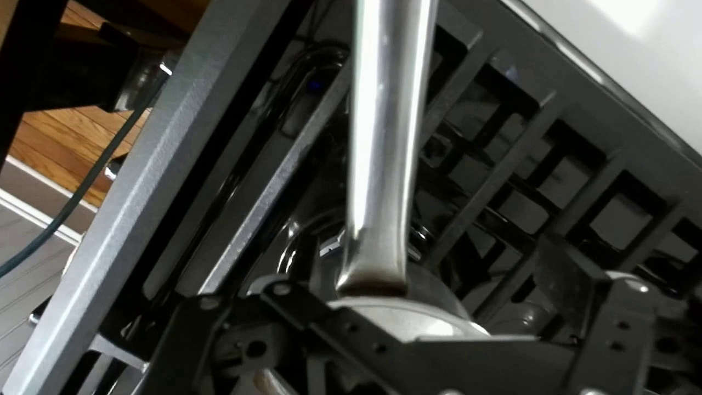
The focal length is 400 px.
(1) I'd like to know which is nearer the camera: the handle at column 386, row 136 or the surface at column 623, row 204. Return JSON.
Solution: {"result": "handle at column 386, row 136"}
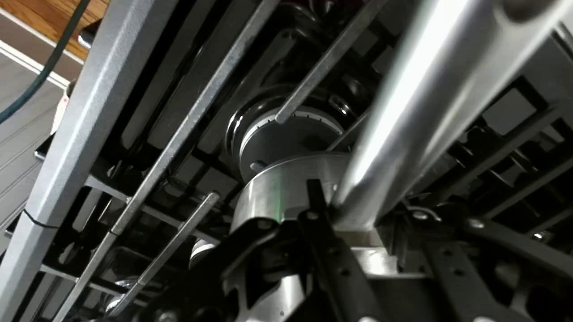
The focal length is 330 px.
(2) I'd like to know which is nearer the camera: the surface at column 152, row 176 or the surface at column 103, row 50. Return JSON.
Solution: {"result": "surface at column 103, row 50"}
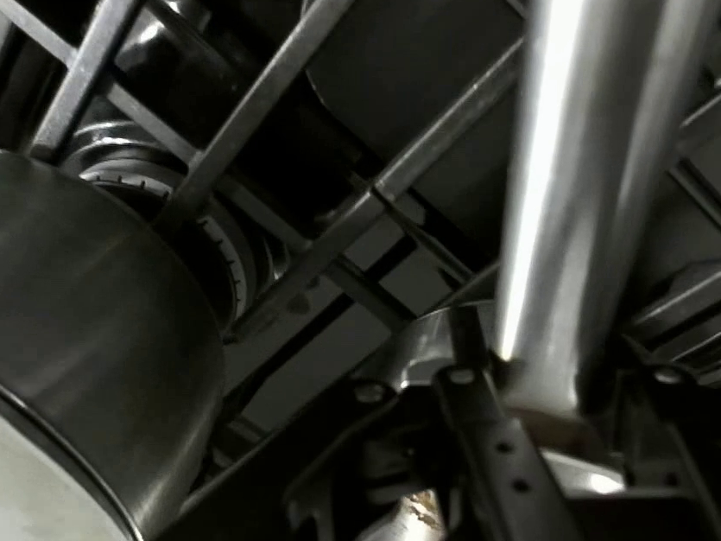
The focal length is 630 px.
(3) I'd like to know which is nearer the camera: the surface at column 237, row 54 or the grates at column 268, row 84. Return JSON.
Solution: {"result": "grates at column 268, row 84"}
